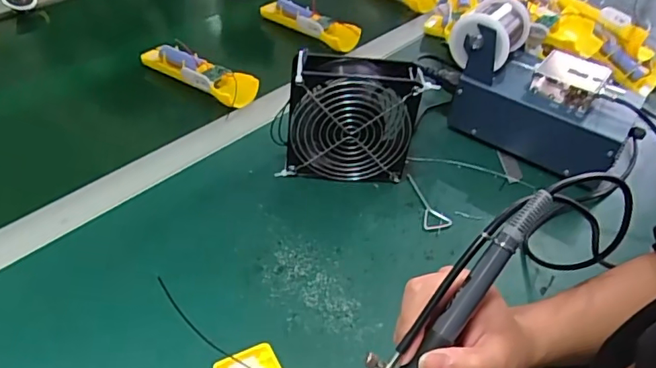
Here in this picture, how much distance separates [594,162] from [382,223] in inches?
8.85

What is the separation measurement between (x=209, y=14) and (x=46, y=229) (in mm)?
714

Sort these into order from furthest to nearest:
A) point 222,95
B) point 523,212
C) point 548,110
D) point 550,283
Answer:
point 222,95 > point 548,110 > point 550,283 > point 523,212

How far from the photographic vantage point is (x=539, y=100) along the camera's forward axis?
0.554m

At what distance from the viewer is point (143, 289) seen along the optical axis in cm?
42.8

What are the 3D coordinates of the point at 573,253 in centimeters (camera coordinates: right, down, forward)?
(23.9, 6.8, 52.1)

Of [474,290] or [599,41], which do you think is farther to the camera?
[599,41]

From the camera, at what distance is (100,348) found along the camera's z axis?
396 millimetres

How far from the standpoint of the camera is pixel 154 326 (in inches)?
16.05

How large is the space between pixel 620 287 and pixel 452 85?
293 millimetres

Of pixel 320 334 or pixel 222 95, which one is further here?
pixel 222 95

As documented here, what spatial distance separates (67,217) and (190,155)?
0.425ft

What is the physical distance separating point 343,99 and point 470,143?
19.5cm

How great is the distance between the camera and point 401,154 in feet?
1.728

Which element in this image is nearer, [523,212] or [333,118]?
[523,212]

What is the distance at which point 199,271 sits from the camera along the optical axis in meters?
0.453

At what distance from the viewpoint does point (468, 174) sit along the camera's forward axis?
22.33 inches

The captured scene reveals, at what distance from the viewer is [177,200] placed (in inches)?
19.74

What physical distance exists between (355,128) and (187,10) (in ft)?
2.220

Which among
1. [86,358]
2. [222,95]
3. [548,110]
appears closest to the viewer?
[86,358]

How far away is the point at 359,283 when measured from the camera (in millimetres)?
456

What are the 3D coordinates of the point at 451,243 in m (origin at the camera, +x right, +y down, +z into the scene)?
(0.114, 0.055, 0.496)

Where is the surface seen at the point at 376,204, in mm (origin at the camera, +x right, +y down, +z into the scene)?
(48, 20, 531)
